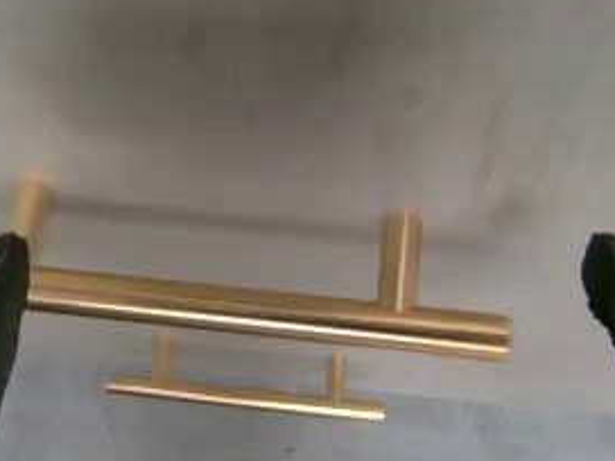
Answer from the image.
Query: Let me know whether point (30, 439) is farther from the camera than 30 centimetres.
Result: yes
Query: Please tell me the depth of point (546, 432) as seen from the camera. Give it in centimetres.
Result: The depth is 52.3 centimetres.
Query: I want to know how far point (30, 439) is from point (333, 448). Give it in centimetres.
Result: Just about 21.7 centimetres.
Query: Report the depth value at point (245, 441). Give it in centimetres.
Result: Roughly 51.4 centimetres.
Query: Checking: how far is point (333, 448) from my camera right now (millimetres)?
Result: Its depth is about 515 millimetres.
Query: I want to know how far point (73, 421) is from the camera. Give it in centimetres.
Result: The depth is 51.7 centimetres.
